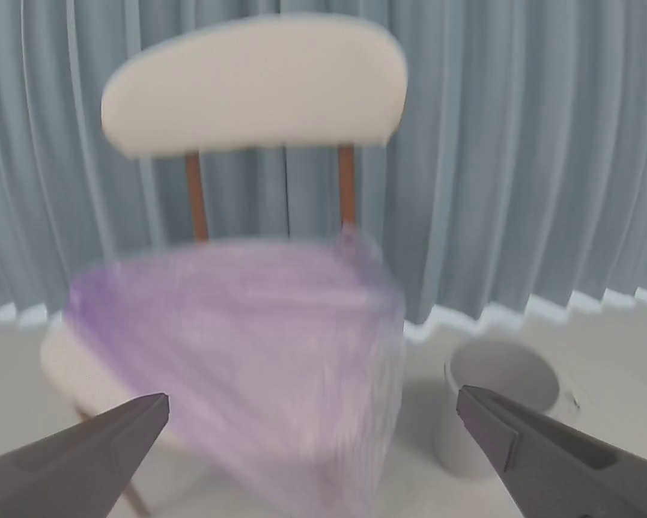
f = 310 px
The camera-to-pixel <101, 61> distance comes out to 634 millimetres.
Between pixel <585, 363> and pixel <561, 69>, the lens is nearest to pixel <561, 69>.
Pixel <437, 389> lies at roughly 774 millimetres from the camera.
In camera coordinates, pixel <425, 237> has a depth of 841 millimetres.
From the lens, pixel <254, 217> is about 821 millimetres away.
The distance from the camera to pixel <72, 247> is 845 millimetres.
